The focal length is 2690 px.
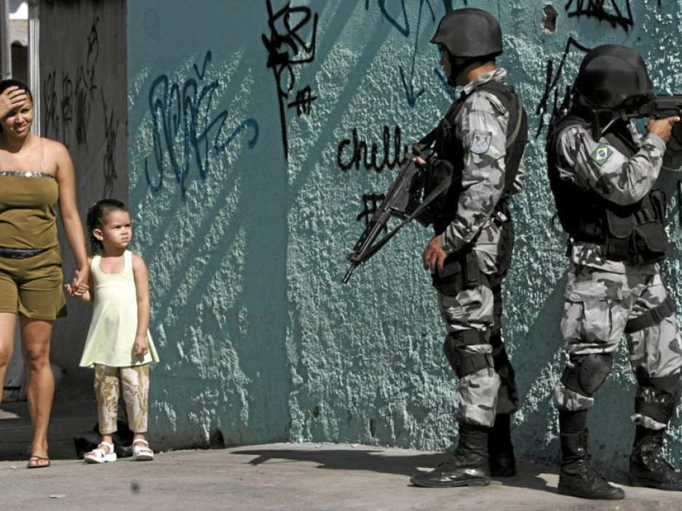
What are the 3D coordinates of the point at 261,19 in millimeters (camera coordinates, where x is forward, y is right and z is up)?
(13597, -401, 1194)

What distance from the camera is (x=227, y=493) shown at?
10.4m

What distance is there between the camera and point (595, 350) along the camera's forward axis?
9.49 m

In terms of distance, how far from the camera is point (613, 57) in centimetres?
947

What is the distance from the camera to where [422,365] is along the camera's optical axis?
11927 millimetres

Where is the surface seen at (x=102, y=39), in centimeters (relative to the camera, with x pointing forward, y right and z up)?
(2025, -179, 162)

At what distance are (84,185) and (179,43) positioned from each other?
612cm

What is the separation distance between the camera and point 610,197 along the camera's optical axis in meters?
9.31

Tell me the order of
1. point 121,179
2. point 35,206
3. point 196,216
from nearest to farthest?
point 35,206, point 196,216, point 121,179

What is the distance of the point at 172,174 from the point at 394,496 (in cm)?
543

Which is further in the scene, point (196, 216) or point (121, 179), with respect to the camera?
point (121, 179)

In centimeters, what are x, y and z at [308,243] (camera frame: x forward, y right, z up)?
(1303, -16, 6)

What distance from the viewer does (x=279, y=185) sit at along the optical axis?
1338 cm

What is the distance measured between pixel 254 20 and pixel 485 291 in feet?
13.6

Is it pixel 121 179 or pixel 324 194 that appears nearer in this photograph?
pixel 324 194

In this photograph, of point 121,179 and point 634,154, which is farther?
point 121,179

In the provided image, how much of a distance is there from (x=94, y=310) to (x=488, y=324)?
3589 mm

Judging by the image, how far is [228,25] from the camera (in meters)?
14.1

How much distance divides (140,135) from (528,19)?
4.83 metres

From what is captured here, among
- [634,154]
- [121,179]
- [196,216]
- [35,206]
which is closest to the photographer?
[634,154]

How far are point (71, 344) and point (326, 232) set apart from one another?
8.83 meters

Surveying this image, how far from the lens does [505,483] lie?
33.5 feet

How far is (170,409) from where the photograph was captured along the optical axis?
15019 millimetres
